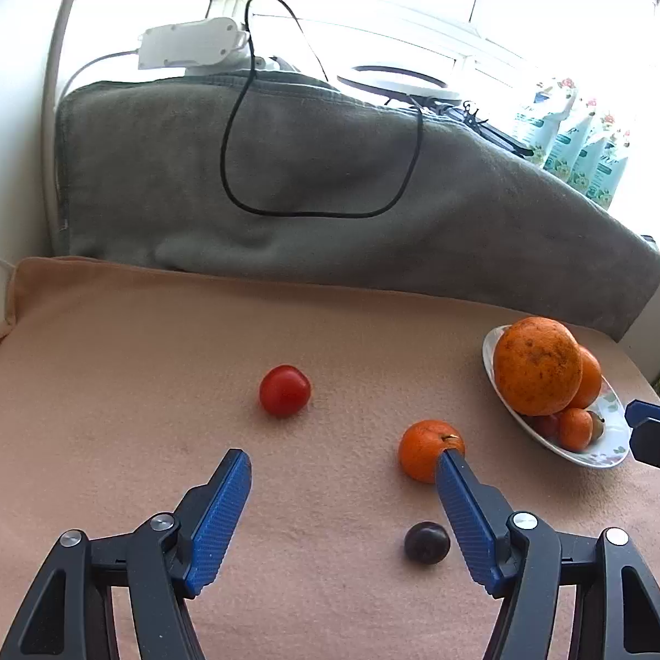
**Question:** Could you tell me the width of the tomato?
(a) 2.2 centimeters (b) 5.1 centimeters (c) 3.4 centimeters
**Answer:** c

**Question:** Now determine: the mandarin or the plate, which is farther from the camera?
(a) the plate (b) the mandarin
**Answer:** a

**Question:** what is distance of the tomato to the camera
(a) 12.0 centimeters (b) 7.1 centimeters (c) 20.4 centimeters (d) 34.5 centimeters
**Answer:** c

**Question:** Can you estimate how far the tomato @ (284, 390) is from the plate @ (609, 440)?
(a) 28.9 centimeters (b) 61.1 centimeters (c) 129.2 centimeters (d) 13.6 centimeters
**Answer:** a

